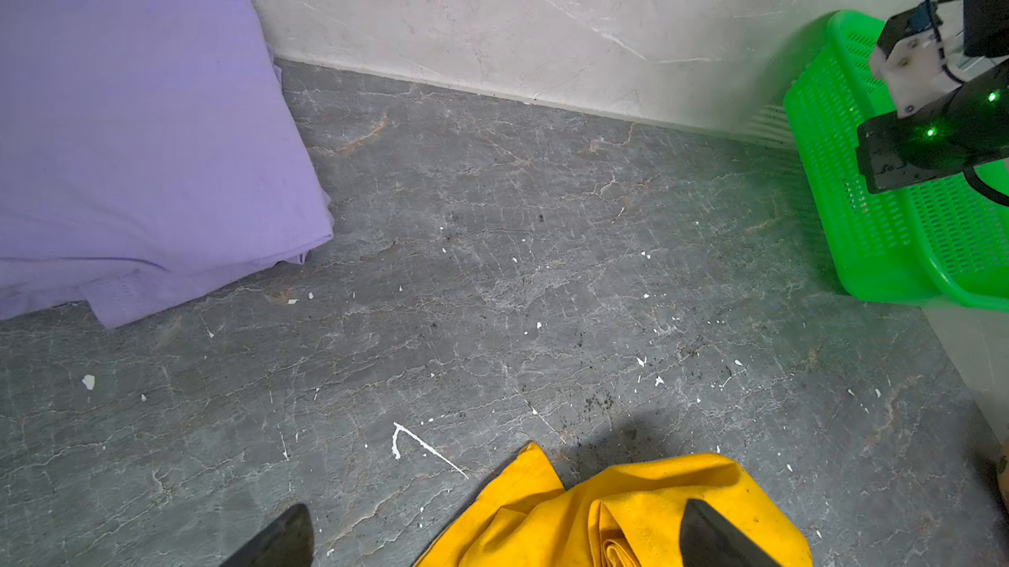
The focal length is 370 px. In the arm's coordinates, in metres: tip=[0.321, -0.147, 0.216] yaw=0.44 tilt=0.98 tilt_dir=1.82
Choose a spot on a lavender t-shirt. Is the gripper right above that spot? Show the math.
Lavender t-shirt: pixel (122, 162)
Spot straight below the gripper: (424, 527)
Offset right in the picture ~ -0.236 m
Offset up in the picture ~ 0.216 m
Picture right, in the arm's axes = (cos(yaw), sin(yaw)) = (cos(0.44), sin(0.44)) = (0.905, 0.426)
Picture up, in the arm's axes = (-sin(yaw), cos(yaw)) = (-0.426, 0.905)
Move = offset right * picture right + offset up * picture up = -0.236 * (0.905, 0.426) + 0.216 * (-0.426, 0.905) = (-0.306, 0.095) m
Goal = tip + move = (0.321, -0.147) + (-0.306, 0.095) = (0.015, -0.052) m
Length of the move = sqrt((-0.306)**2 + 0.095**2) = 0.320 m
Lined up (within 0.02 m)? 0.320 >= 0.02, so no
